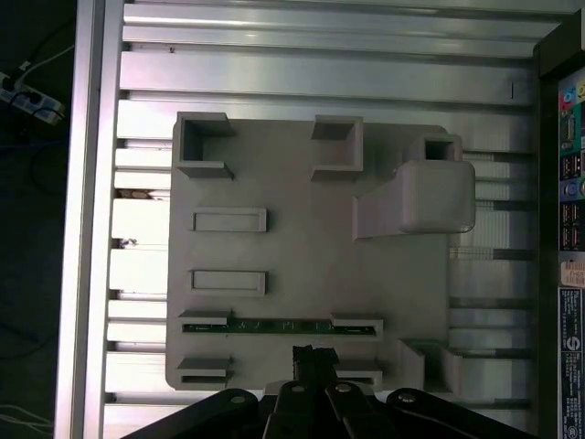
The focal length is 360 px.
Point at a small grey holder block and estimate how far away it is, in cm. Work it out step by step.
Location: (242, 283)
Edge pixels: (192, 282), (265, 284)
Size in the image = √((265 − 192)² + (284 − 282)²) = 73 px
Physical size ≈ 5.4 cm
Depth = focal length × physical size ÷ size in the image = 360 × 5.4 ÷ 73 = 26.6 cm
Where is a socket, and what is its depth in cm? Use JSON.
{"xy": [23, 104], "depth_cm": 109.2}
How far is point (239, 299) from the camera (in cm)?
27.4
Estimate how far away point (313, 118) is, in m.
0.290
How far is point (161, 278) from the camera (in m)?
0.281
